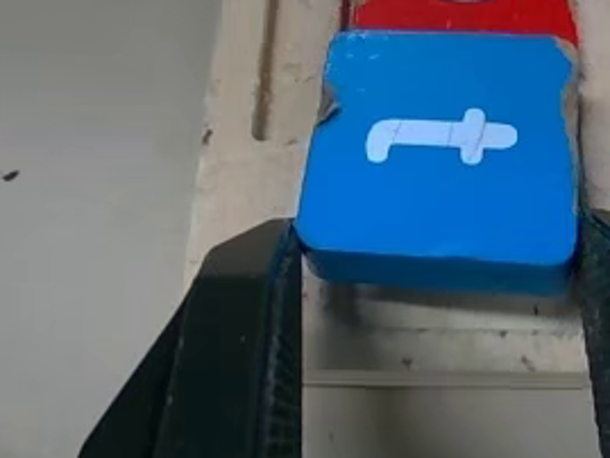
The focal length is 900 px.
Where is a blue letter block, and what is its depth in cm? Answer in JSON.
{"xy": [443, 150], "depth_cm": 9.6}
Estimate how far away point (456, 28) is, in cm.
11.9
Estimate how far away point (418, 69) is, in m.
0.102
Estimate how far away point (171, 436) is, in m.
0.063
